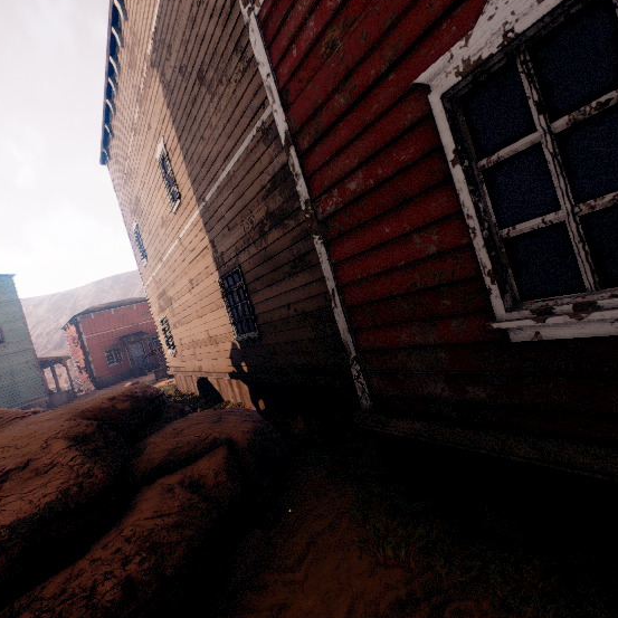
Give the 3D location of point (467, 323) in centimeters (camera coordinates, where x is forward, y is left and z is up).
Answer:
(246, -106, -9)

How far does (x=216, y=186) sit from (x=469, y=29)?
5952 mm

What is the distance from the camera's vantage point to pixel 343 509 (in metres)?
3.87

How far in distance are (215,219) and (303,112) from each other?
16.1 ft

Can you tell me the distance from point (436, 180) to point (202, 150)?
6259 millimetres

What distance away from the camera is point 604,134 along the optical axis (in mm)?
7828

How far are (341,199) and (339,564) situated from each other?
3.12 m

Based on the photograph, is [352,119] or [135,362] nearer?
[352,119]

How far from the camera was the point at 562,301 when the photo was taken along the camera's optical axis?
1981 mm

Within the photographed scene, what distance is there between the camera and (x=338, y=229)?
10.6 ft

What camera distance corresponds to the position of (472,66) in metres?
1.98

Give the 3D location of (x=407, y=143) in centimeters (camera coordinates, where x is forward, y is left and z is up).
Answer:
(246, -67, 113)

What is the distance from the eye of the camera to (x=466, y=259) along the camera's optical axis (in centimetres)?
234

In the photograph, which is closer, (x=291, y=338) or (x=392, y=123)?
(x=392, y=123)

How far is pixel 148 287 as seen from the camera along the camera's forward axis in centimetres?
1541

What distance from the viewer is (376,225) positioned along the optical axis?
2874 mm

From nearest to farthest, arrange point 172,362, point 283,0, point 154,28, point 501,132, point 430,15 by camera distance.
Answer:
point 430,15, point 283,0, point 501,132, point 154,28, point 172,362

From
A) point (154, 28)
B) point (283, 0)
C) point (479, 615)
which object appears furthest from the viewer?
point (154, 28)

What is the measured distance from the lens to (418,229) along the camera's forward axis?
8.44 ft

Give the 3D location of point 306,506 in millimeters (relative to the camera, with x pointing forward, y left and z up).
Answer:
(4079, 34, -2233)

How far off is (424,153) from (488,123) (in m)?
3.99

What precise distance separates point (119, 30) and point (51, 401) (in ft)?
91.9

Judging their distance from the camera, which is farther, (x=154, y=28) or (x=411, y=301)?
(x=154, y=28)
